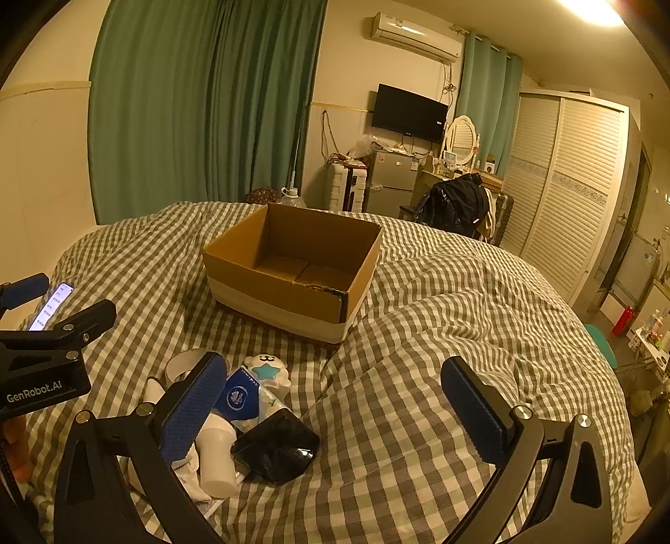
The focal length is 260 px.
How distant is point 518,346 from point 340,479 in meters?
0.391

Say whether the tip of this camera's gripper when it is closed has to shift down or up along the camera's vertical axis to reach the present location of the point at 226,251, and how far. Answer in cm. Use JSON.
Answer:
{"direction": "up", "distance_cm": 8.2}

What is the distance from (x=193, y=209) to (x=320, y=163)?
190.1 centimetres

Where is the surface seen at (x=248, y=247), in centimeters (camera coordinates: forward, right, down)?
(43.6, -15.1, -5.8)

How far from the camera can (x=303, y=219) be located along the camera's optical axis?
447 mm

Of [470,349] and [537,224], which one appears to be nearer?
[470,349]

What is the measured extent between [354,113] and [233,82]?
3.758ft

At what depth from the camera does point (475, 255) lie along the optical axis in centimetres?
64.4

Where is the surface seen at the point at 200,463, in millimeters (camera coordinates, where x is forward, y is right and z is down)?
(168, -123, 168)

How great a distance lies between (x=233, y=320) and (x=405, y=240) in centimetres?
45.0

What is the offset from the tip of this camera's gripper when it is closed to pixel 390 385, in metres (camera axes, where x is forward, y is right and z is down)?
(0.088, 0.050, 0.059)

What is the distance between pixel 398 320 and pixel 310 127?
2213mm

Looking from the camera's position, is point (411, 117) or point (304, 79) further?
point (411, 117)

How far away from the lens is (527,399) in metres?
0.278

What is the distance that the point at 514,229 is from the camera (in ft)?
7.591

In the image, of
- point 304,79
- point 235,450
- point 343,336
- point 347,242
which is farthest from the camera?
point 304,79

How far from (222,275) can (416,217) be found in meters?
1.330

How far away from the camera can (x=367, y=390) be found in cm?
22.6

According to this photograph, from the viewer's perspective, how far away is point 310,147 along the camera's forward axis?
2.104 m

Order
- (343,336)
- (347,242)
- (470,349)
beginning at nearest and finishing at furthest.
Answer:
(470,349)
(343,336)
(347,242)

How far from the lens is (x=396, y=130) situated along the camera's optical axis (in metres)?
2.053

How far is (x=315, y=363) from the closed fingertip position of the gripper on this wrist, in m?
0.214

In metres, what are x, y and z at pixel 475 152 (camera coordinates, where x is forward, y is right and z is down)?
(2.165, 1.474, -1.341)

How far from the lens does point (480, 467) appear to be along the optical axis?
0.118 m

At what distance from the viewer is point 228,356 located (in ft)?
1.033

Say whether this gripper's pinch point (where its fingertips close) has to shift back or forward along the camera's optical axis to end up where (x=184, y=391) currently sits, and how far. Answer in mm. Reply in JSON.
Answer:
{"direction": "back", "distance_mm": 59}
